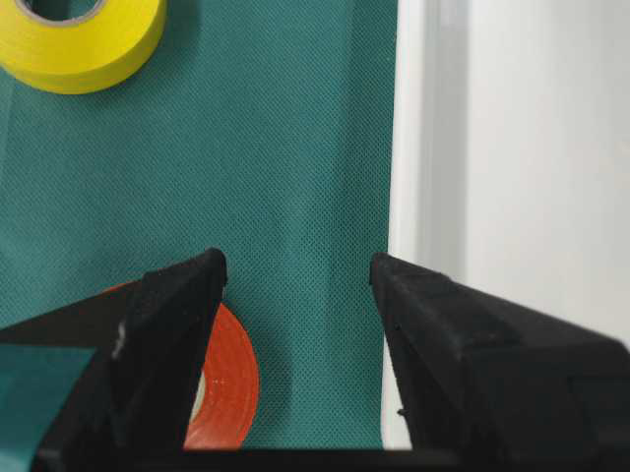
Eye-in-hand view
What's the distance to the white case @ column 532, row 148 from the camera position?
Estimated at 268mm.
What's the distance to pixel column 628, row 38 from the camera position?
Estimated at 282mm.
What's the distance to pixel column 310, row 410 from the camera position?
Estimated at 243mm.
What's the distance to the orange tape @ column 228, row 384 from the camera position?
Estimated at 222mm.
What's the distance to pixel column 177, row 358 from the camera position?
Estimated at 127mm.
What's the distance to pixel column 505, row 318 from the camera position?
Estimated at 102mm.
